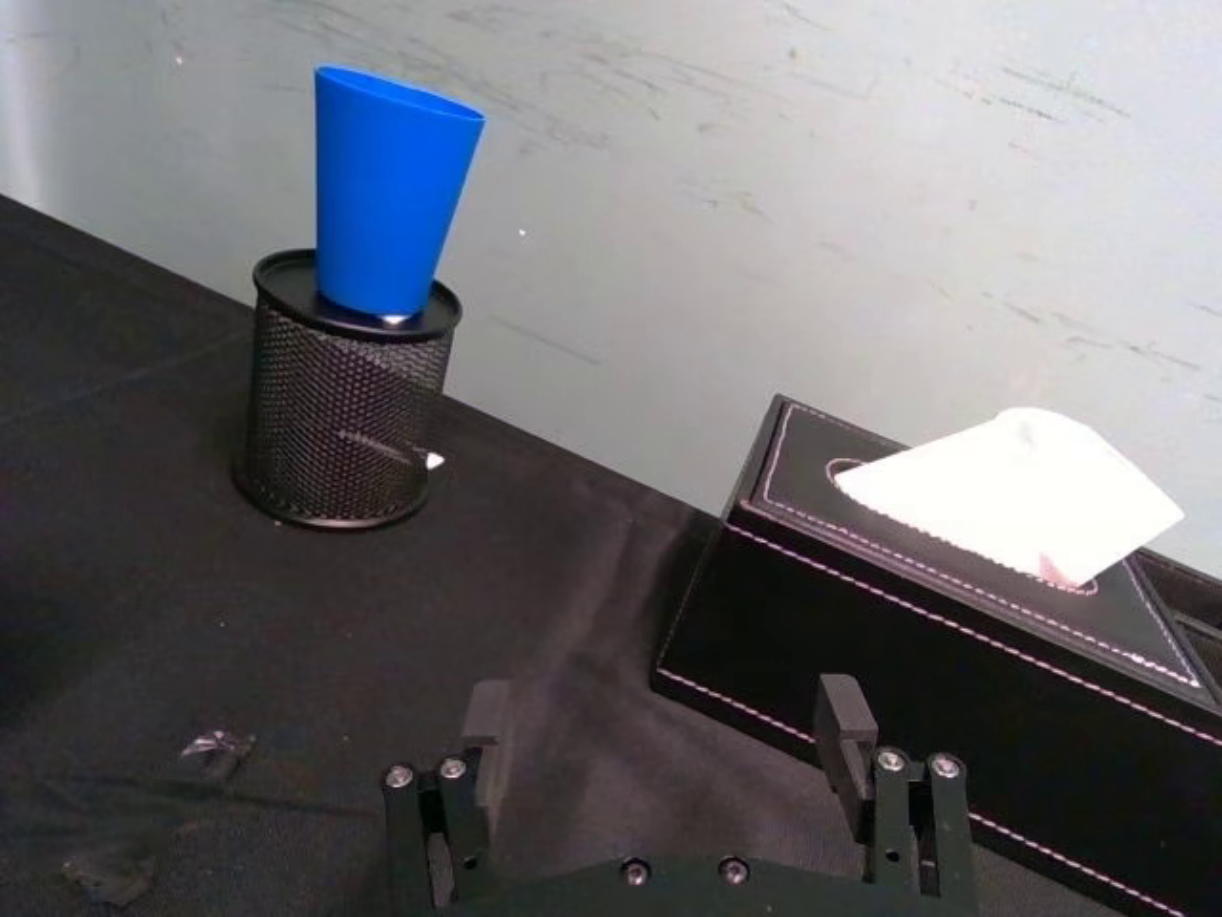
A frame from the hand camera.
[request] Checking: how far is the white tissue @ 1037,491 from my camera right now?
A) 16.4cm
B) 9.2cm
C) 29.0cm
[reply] C) 29.0cm
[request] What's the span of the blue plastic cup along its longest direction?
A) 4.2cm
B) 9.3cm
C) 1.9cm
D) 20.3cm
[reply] B) 9.3cm
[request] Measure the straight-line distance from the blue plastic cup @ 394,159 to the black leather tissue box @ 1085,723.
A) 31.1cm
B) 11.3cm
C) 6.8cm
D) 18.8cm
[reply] A) 31.1cm
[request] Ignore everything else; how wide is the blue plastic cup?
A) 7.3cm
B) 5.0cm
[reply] B) 5.0cm
